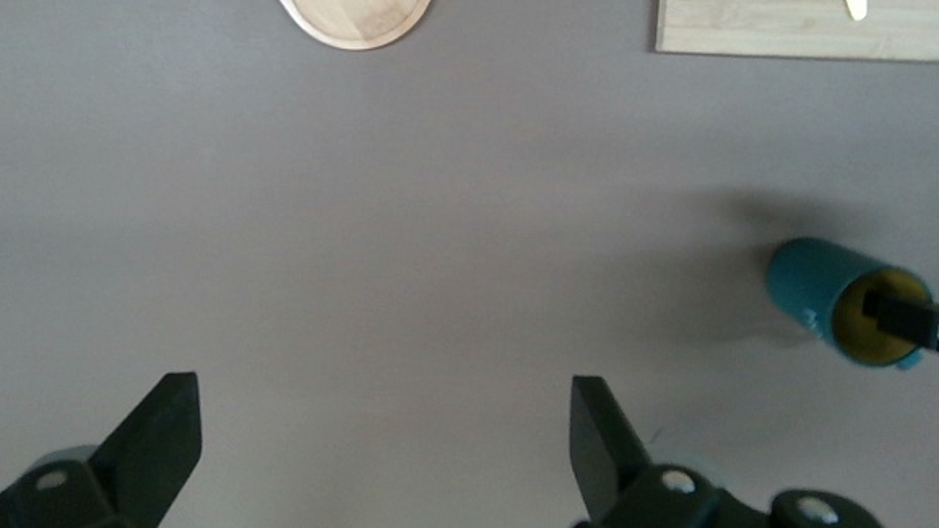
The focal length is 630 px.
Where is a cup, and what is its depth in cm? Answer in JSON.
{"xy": [817, 280], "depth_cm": 50.1}
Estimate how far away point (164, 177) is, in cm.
57.2
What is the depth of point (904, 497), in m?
0.60
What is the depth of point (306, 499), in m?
0.62
